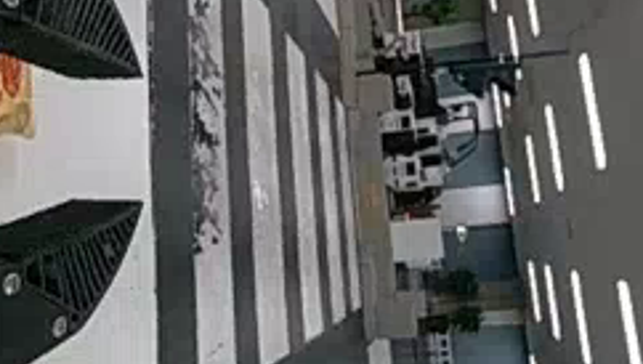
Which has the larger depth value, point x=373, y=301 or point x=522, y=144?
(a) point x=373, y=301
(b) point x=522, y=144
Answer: (b) point x=522, y=144
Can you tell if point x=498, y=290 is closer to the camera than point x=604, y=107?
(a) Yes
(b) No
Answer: (b) No
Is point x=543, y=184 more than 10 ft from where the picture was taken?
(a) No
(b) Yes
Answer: (b) Yes
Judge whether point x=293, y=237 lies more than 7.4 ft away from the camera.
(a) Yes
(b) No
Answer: (a) Yes
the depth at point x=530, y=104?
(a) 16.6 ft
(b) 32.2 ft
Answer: (b) 32.2 ft
